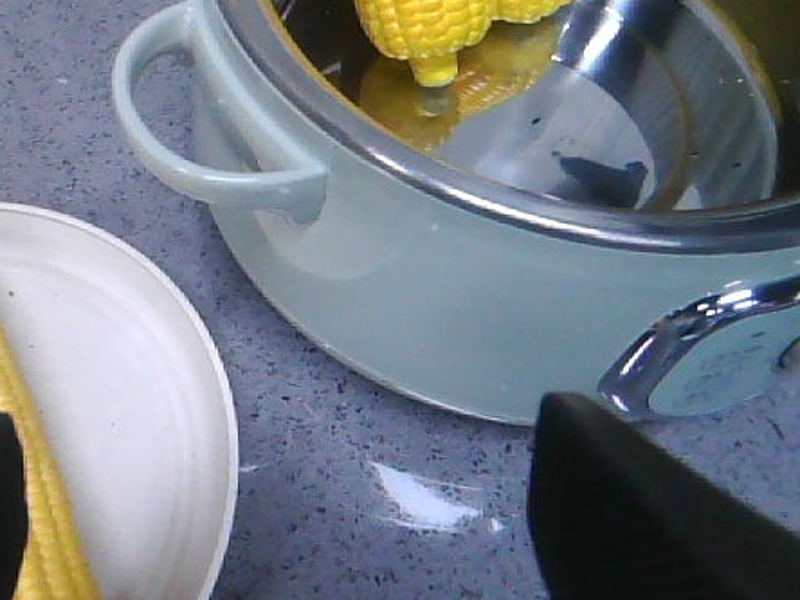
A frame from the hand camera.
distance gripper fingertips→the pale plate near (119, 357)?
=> 21.1cm
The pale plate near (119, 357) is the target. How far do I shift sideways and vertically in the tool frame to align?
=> left: 5.4cm; down: 8.7cm
